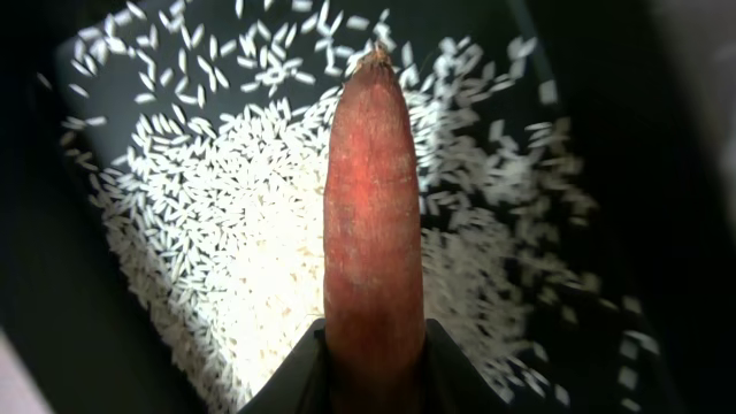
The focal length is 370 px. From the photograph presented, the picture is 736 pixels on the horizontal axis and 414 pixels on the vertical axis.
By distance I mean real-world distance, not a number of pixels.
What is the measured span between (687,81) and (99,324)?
21.6 centimetres

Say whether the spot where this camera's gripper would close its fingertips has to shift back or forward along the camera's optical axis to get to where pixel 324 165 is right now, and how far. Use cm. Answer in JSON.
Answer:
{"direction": "forward", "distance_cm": 3.8}

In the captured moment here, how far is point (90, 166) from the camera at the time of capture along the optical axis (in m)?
0.134

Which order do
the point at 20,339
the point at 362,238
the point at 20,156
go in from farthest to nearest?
the point at 20,156, the point at 20,339, the point at 362,238

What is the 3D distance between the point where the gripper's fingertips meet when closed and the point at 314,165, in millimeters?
64

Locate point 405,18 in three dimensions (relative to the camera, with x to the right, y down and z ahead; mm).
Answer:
(12, -64, 126)

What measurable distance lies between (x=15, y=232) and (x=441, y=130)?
0.143m

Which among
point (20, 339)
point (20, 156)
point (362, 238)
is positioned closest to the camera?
point (362, 238)

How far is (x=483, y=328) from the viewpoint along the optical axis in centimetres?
14.0

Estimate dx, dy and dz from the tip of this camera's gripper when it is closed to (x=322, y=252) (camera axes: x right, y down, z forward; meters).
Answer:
(-0.017, -0.017, 0.042)

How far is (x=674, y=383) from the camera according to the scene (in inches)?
5.55

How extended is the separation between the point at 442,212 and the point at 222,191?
79 millimetres

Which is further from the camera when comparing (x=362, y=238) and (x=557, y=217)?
(x=557, y=217)

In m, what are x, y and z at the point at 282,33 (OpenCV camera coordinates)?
(-0.030, -0.059, 0.127)

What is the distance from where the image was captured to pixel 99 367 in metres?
0.123

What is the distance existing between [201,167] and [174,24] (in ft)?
0.162

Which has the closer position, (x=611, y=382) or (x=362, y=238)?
(x=362, y=238)

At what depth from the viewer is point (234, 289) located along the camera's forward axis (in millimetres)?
139

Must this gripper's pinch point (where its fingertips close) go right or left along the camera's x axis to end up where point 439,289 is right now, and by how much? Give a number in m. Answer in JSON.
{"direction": "right", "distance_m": 0.026}

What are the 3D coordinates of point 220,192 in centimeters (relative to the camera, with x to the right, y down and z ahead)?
(-5.4, -0.5, 13.5)

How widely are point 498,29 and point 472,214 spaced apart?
6.4 centimetres

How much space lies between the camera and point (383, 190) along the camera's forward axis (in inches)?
2.91

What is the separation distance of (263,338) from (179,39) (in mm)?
111

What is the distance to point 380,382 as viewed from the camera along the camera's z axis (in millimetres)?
74

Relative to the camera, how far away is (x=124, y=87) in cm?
13.0

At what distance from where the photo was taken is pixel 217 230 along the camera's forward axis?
13.7 cm

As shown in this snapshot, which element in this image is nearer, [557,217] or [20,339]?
[20,339]
